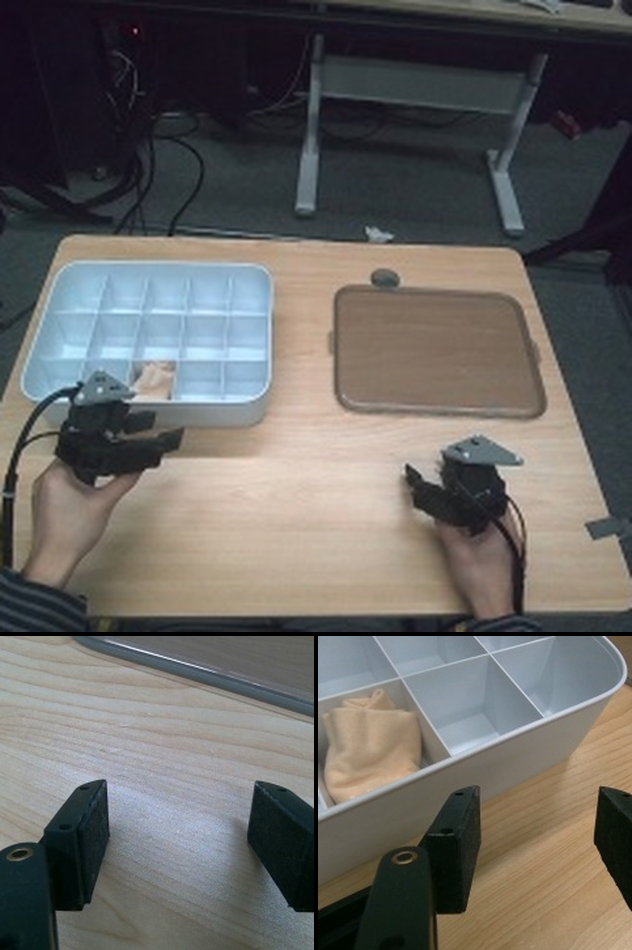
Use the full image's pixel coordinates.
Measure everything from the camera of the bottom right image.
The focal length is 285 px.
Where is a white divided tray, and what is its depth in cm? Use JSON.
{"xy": [529, 748], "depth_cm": 15.6}
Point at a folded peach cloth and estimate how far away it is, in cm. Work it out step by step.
Location: (368, 745)
Edge pixels: (325, 758), (418, 721)
Apparent size = √((418 − 325)² + (758 − 721)²) = 100 px
Physical size ≈ 5.3 cm
Depth = focal length × physical size / apparent size = 285 × 5.3 / 100 = 15.1 cm
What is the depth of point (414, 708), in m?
0.166
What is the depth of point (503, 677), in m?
0.186
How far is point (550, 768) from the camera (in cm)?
22.4
